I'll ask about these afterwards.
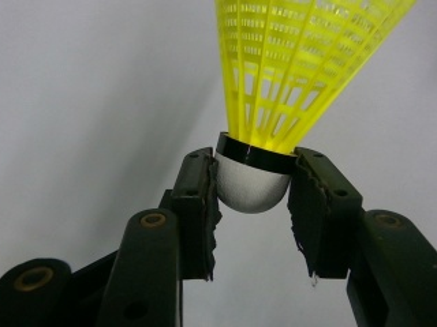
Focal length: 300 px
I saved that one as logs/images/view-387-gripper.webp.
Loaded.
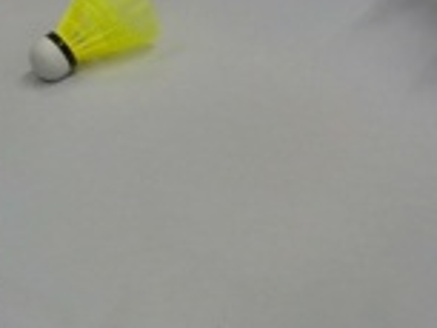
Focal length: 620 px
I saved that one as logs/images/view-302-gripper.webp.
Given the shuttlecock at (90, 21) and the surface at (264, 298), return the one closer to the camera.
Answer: the surface at (264, 298)
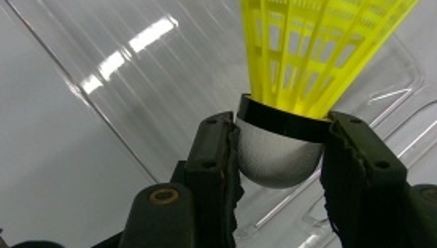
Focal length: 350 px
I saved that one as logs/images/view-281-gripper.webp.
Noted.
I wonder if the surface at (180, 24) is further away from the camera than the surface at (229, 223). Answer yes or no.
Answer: yes
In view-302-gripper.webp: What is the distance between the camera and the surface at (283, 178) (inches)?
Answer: 12.6 in
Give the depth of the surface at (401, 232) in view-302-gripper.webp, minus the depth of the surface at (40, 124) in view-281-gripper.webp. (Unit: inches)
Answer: 4.1 in
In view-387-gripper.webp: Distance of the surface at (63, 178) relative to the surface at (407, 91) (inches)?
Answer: 10.8 in
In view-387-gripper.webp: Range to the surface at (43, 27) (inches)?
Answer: 8.7 in
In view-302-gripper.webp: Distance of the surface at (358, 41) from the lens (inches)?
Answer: 16.9 in
